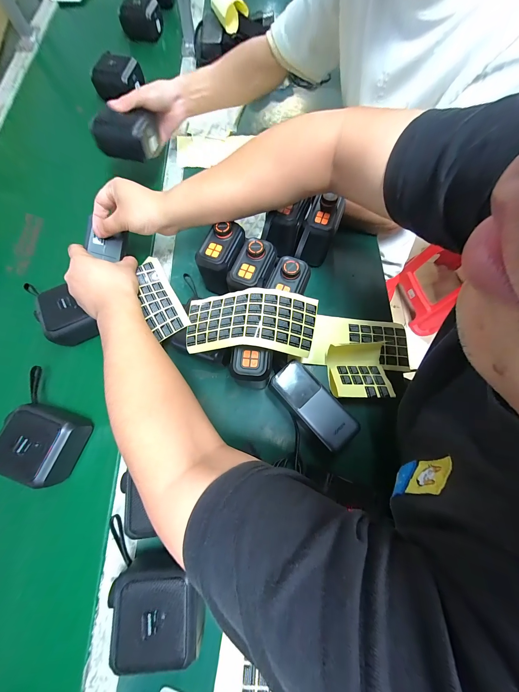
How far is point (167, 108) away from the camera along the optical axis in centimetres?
43.8

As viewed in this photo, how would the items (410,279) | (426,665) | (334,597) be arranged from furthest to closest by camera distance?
(410,279), (334,597), (426,665)

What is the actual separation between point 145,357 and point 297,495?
18.8 centimetres

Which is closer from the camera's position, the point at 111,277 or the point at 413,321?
the point at 111,277

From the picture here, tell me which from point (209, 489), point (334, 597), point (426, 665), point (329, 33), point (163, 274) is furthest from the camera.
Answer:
point (329, 33)

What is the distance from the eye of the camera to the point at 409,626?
0.096 meters

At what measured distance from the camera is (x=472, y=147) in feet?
0.618

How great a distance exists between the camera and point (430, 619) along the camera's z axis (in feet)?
0.313

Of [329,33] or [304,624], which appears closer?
[304,624]

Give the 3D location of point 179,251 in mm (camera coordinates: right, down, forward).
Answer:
(-154, -182, 467)

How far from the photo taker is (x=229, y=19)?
58.0 centimetres

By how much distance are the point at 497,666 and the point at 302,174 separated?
0.391 m

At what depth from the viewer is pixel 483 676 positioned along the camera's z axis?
8.0 centimetres

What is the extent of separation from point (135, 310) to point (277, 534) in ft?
0.901

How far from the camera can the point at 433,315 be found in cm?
111.5

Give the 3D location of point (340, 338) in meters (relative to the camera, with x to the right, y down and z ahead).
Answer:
(0.136, -0.013, 0.404)

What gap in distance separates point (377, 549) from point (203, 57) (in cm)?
99.3

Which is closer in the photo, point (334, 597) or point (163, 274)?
point (334, 597)

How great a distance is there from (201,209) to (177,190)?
0.119 ft

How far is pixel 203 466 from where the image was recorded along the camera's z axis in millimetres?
189

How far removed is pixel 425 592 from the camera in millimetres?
102

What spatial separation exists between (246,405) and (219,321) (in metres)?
0.140

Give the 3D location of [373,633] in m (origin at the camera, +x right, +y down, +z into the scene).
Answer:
(0.046, 0.116, 0.098)
